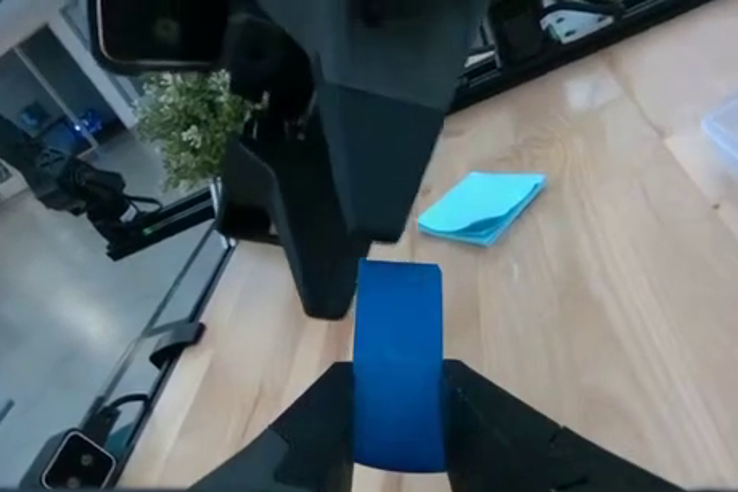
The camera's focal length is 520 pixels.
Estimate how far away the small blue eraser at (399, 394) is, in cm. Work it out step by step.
Physical span ≈ 4.8 cm
Opposite edges: (399, 262), (399, 471)
Span in pixels = 471 - 262 = 209 px
Distance = focal length × physical span / span in pixels = 520 × 4.8 / 209 = 11.9 cm
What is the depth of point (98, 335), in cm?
268.5
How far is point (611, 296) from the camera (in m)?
0.28
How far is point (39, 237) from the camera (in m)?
4.78
